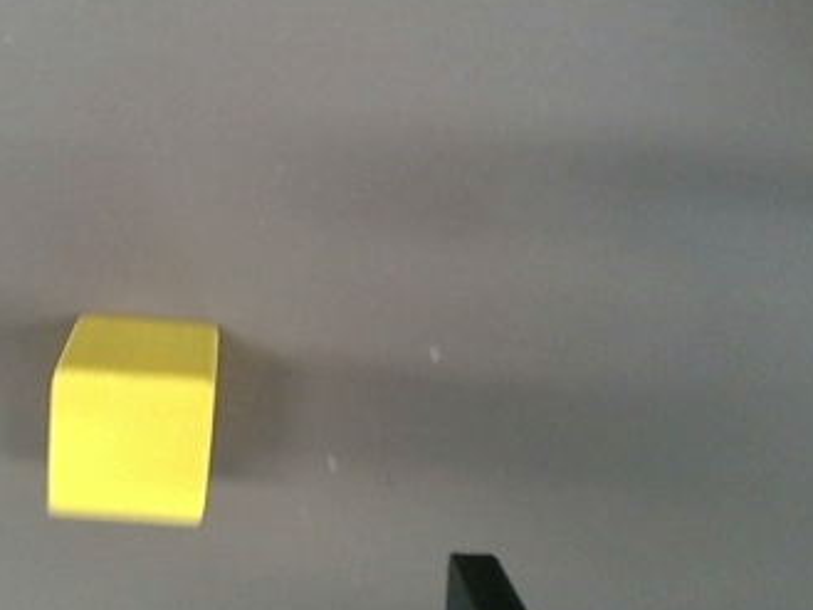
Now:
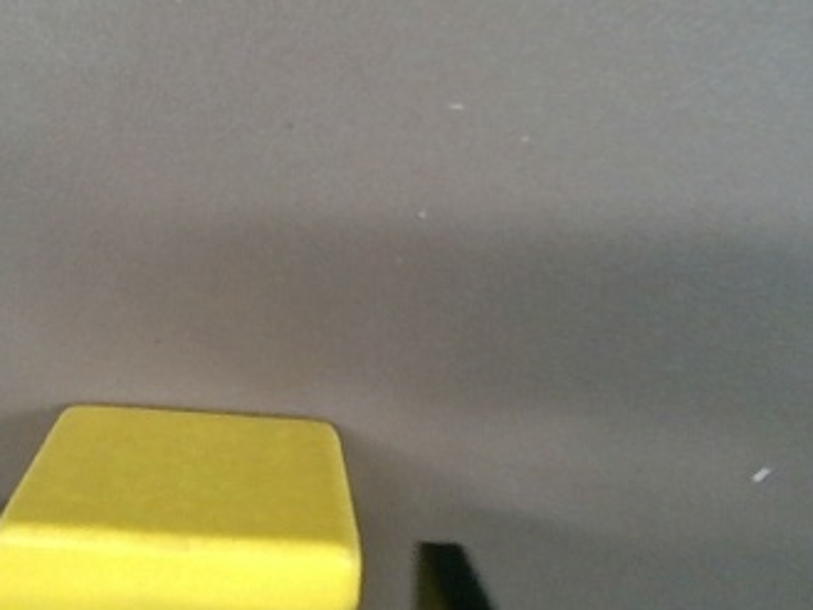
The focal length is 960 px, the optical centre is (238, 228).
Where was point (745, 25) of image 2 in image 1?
[424, 128]
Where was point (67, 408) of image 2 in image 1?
[79, 317]
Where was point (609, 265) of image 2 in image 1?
[356, 245]
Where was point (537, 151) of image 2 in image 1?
[320, 188]
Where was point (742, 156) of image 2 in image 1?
[423, 192]
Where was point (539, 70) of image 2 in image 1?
[321, 148]
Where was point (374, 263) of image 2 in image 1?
[237, 242]
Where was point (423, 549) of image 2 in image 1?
on the gripper
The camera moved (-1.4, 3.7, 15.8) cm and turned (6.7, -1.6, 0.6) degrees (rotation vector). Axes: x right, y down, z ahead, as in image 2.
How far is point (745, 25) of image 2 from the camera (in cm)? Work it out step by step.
Match in image 1: (424, 128)
Lens distortion: small
Without the rotation = (424, 128) rotated by (-6.7, 1.6, -0.6) degrees = (450, 238)
Parallax in x = 450 - 745 = -295 px
Pixels from centre = 450 - 238 = 212 px
Depth = (focal length × move right - pixels from centre × move ahead) / parallax = (960 × (-1.4) - 212 × 15.8) / (-295) = (-1344 - 3349.6) / (-295) = -4693.6 / (-295) = 15.9 cm
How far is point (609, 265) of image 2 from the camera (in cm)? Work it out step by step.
Match in image 1: (356, 245)
Lens distortion: small
Without the rotation = (356, 245) rotated by (-6.7, 1.6, -0.6) degrees = (385, 357)
Parallax in x = 385 - 609 = -224 px
Pixels from centre = 385 - 238 = 147 px
Depth = (focal length × move right - pixels from centre × move ahead) / parallax = (960 × (-1.4) - 147 × 15.8) / (-224) = (-1344 - 2322.6) / (-224) = -3666.6 / (-224) = 16.4 cm
